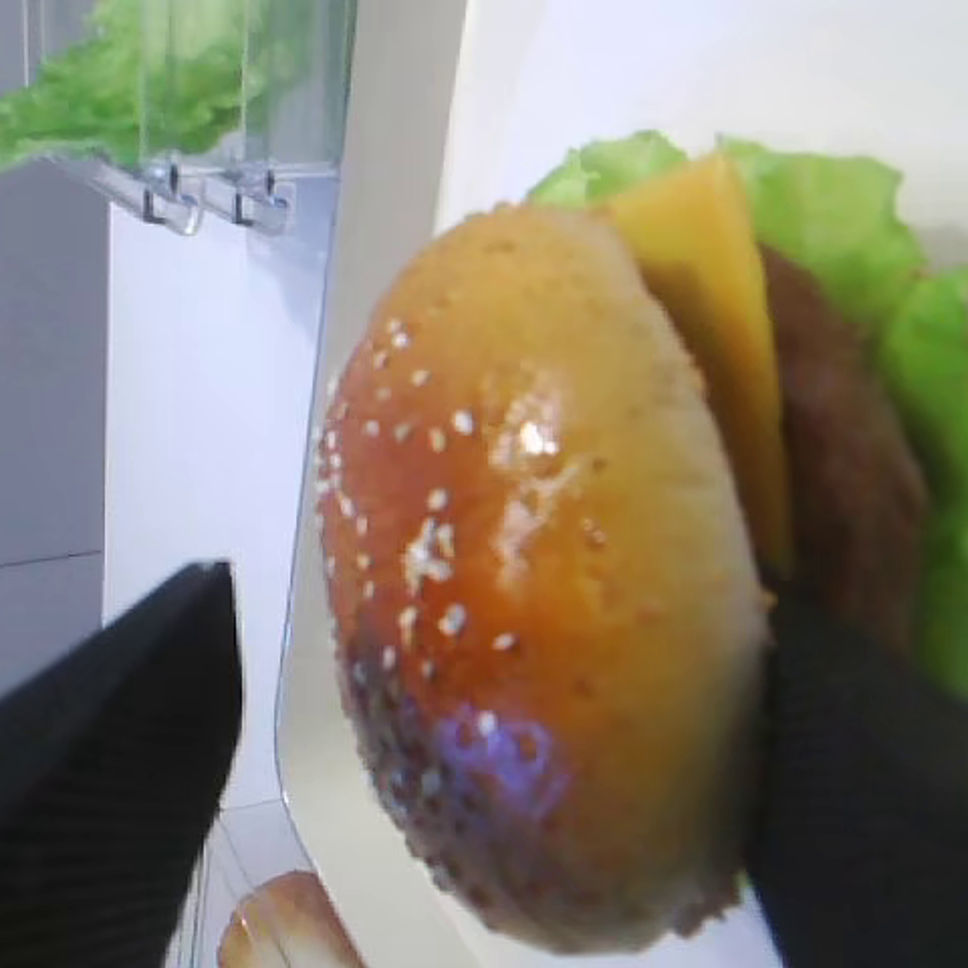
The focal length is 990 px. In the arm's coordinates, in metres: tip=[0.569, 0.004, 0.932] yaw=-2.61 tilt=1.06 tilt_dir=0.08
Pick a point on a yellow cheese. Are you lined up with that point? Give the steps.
Yellow cheese: at (708, 303)
Going straight down, the gripper lands at: (466, 665)
Offset right in the picture: about 0.024 m
Offset up in the picture: about 0.043 m
Picture right, in the arm's axes = (cos(yaw), sin(yaw)) = (cos(-2.61), sin(-2.61)) = (-0.862, -0.507)
Picture up, in the arm's axes = (-sin(yaw), cos(yaw)) = (0.507, -0.862)
Move = offset right * picture right + offset up * picture up = 0.024 * (-0.862, -0.507) + 0.043 * (0.507, -0.862) = (0.001, -0.049) m
Target = tip + move = (0.569, 0.004) + (0.001, -0.049) = (0.570, -0.045) m
Length of the move = sqrt(0.001^2 + (-0.049)^2) = 0.049 m
Lined up (within 0.02 m)? 0.049 >= 0.02, so no
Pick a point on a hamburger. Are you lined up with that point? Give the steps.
Hamburger: at (557, 563)
Going straight down, the gripper lands at: (466, 665)
Offset right in the picture: about 0.030 m
Offset up in the picture: about 0.016 m
Picture right, in the arm's axes = (cos(yaw), sin(yaw)) = (cos(-2.61), sin(-2.61)) = (-0.862, -0.507)
Picture up, in the arm's axes = (-sin(yaw), cos(yaw)) = (0.507, -0.862)
Move = offset right * picture right + offset up * picture up = 0.030 * (-0.862, -0.507) + 0.016 * (0.507, -0.862) = (-0.018, -0.029) m
Target = tip + move = (0.569, 0.004) + (-0.018, -0.029) = (0.551, -0.025) m
Length of the move = sqrt((-0.018)^2 + (-0.029)^2) = 0.034 m
Lined up (within 0.02 m)? 0.034 >= 0.02, so no
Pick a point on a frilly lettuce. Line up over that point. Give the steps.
Frilly lettuce: at (960, 406)
Going straight down, the gripper lands at: (466, 665)
Offset right in the picture: about 0.032 m
Offset up in the picture: about 0.031 m
Picture right, in the arm's axes = (cos(yaw), sin(yaw)) = (cos(-2.61), sin(-2.61)) = (-0.862, -0.507)
Picture up, in the arm's axes = (-sin(yaw), cos(yaw)) = (0.507, -0.862)
Move = offset right * picture right + offset up * picture up = 0.032 * (-0.862, -0.507) + 0.031 * (0.507, -0.862) = (-0.012, -0.043) m
Target = tip + move = (0.569, 0.004) + (-0.012, -0.043) = (0.557, -0.039) m
Length of the move = sqrt((-0.012)^2 + (-0.043)^2) = 0.045 m
Already lined up (within 0.02 m)? 0.045 >= 0.02, so no
